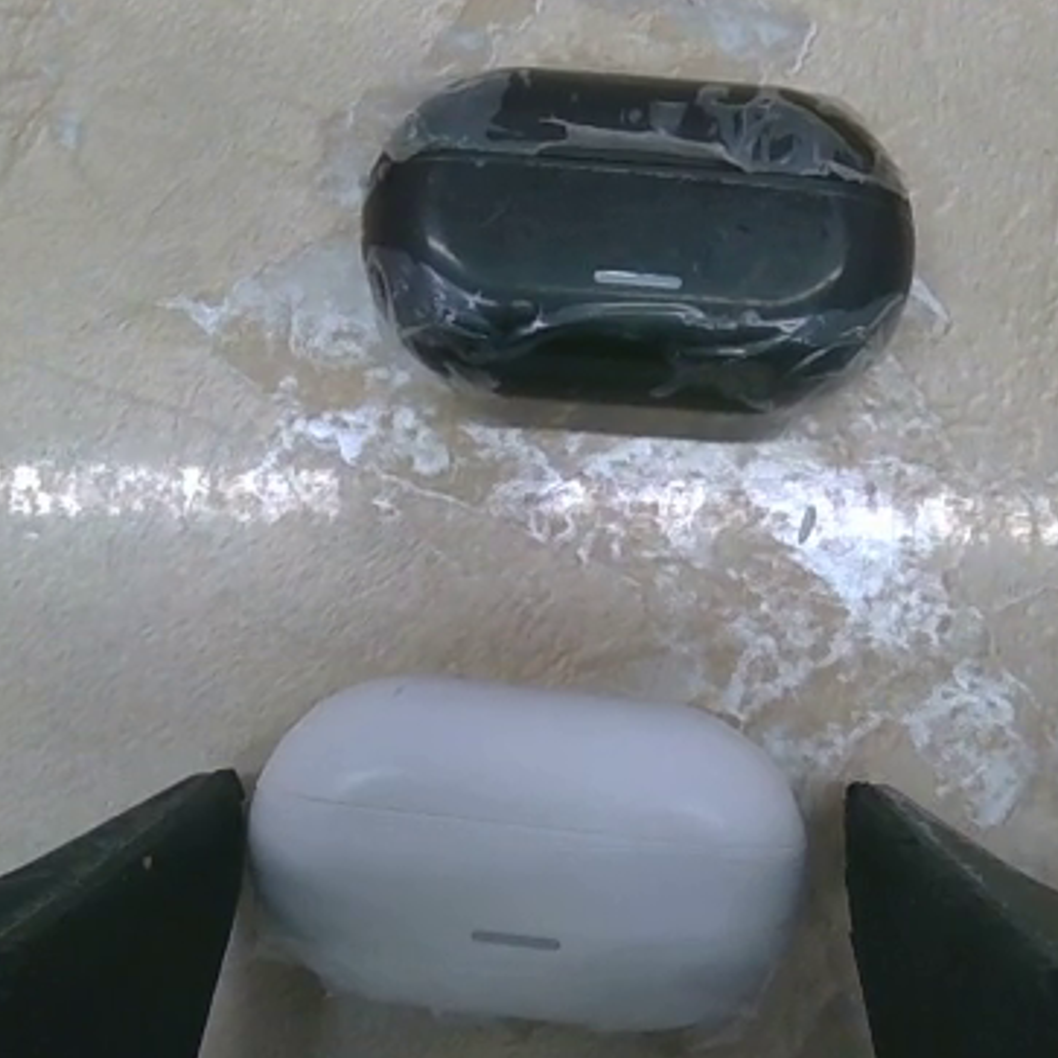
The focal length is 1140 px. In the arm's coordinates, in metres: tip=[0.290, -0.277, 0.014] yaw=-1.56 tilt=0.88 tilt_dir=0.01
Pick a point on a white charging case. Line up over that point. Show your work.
White charging case: at (496, 849)
Going straight down, the gripper lands at: (538, 811)
Error right in the picture ≈ -0.004 m
Error up in the picture ≈ -0.001 m
Picture right, in the arm's axes = (cos(yaw), sin(yaw)) = (cos(-1.56), sin(-1.56)) = (0.011, -1.000)
Picture up, in the arm's axes = (-sin(yaw), cos(yaw)) = (1.000, 0.011)
Move = error right × picture right + error up × picture up = -0.004 × (0.011, -1.000) + (-0.001) × (1.000, 0.011) = (-0.001, 0.004) m
New position = tip + move = (0.290, -0.277) + (-0.001, 0.004) = (0.289, -0.273) m
Length of the move = √((-0.001)² + 0.004²) = 0.004 m
Lined up to begin with (within 0.02 m)? 0.004 < 0.02, so yes
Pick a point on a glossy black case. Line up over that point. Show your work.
Glossy black case: at (651, 243)
Going straight down, the gripper lands at: (538, 811)
Error right in the picture ≈ 0.013 m
Error up in the picture ≈ 0.067 m
Picture right, in the arm's axes = (cos(yaw), sin(yaw)) = (cos(-1.56), sin(-1.56)) = (0.011, -1.000)
Picture up, in the arm's axes = (-sin(yaw), cos(yaw)) = (1.000, 0.011)
Move = error right × picture right + error up × picture up = 0.013 × (0.011, -1.000) + 0.067 × (1.000, 0.011) = (0.067, -0.012) m
New position = tip + move = (0.290, -0.277) + (0.067, -0.012) = (0.357, -0.289) m
Length of the move = √(0.067² + (-0.012)²) = 0.068 m
Lined up to begin with (within 0.02 m)? 0.068 ≥ 0.02, so no
